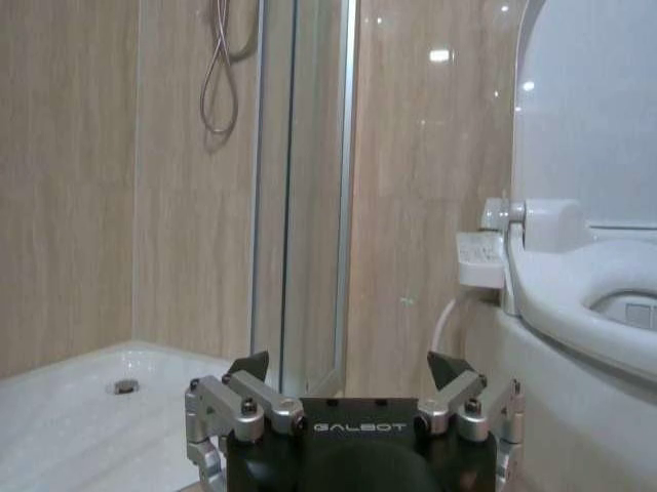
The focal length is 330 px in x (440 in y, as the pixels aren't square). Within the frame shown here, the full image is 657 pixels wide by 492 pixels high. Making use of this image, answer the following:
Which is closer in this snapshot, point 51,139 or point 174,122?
point 51,139

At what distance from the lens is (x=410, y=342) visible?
1.038m

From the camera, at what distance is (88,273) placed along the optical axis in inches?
44.47

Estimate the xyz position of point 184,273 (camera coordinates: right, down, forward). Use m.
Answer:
(-0.551, 0.060, 1.227)

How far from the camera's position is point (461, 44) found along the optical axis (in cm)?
100.2

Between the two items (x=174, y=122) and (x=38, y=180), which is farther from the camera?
(x=174, y=122)

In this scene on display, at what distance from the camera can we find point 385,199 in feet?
3.478

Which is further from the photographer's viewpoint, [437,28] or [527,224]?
[437,28]

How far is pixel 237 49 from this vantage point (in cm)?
119.9

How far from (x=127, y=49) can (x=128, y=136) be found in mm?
246

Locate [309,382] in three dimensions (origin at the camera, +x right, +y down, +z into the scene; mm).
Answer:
(-61, 253, 857)

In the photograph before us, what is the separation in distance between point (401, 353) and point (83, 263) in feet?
3.540

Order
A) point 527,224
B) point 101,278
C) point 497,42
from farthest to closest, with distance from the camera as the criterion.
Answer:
point 101,278 → point 497,42 → point 527,224

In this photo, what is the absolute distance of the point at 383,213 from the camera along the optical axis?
1061 mm

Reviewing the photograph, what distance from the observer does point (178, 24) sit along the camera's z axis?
1261 millimetres

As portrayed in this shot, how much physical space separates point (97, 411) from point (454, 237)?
1.107 meters

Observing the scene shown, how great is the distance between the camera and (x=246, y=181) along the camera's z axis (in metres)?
1.164

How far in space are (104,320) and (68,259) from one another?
0.208 metres

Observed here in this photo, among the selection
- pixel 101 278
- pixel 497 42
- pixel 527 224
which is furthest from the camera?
pixel 101 278

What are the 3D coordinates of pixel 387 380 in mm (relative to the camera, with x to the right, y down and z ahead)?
(172, 307, 1055)

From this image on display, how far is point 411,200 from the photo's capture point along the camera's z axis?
3.413 ft

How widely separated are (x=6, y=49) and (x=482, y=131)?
4.415ft

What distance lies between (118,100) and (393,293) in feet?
3.677
